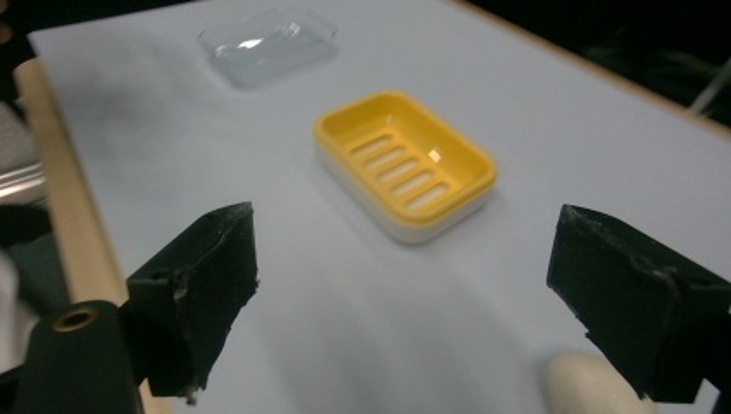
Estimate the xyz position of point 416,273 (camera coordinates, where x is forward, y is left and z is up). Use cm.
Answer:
(25.3, -3.5, -4.5)

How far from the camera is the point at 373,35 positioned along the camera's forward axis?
471 millimetres

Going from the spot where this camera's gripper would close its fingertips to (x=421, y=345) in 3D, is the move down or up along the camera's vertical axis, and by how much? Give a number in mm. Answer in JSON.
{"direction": "down", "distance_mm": 76}

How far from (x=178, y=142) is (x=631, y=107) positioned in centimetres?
45.1

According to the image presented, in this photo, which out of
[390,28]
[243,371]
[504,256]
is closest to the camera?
[243,371]

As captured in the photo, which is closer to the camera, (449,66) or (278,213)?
(278,213)

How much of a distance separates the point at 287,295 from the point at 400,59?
31.6 cm

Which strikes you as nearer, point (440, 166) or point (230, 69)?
point (440, 166)

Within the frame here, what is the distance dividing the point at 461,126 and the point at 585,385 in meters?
0.241

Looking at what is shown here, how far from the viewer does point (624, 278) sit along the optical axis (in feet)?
0.224

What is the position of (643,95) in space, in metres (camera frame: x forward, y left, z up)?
(0.408, -0.307, 0.122)

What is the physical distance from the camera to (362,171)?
26.3cm

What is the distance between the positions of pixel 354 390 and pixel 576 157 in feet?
0.912

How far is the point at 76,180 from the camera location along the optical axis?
0.295m

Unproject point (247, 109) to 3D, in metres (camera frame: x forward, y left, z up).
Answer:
(0.362, 0.114, 0.094)

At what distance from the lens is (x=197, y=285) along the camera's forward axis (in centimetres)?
6.1

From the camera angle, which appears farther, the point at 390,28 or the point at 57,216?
the point at 390,28

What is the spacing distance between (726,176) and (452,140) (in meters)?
0.253

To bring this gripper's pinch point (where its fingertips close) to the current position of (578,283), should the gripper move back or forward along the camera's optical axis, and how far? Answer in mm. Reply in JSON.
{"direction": "back", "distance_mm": 31}

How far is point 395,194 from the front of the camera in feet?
0.937

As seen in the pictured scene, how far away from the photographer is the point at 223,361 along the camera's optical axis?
21.1cm

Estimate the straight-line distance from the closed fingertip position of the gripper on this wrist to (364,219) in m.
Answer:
0.168

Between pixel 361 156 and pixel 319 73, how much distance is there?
15.1 centimetres

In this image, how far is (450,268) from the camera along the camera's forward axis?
0.257m

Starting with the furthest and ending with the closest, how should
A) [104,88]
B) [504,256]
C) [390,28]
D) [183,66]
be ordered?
[390,28] > [183,66] > [104,88] > [504,256]

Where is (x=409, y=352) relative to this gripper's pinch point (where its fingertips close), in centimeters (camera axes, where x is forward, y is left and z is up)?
(10.6, -1.7, -7.9)

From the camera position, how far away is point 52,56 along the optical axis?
41.0cm
